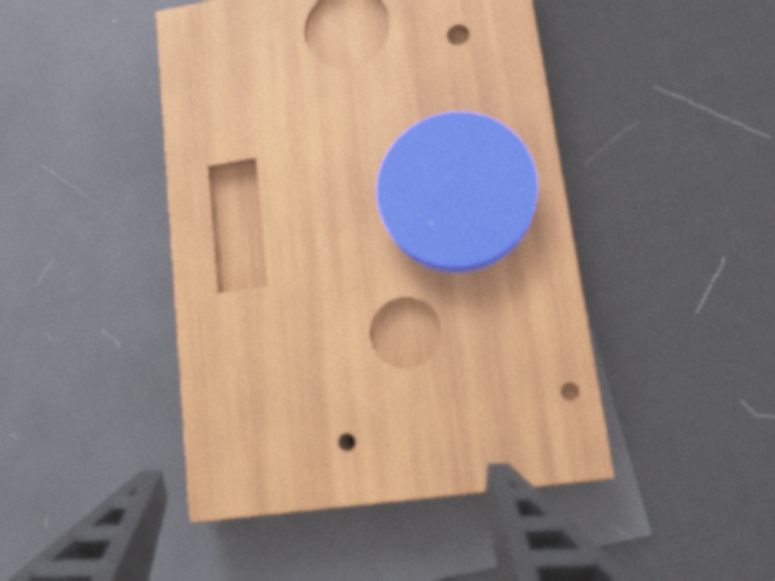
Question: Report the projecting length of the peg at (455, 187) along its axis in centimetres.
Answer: 1cm

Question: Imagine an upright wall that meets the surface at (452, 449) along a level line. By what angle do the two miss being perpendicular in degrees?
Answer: 0°

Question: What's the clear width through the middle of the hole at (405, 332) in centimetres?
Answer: 2cm

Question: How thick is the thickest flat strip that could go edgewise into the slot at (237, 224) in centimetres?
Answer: 2cm

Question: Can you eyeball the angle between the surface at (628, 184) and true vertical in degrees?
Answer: 90°

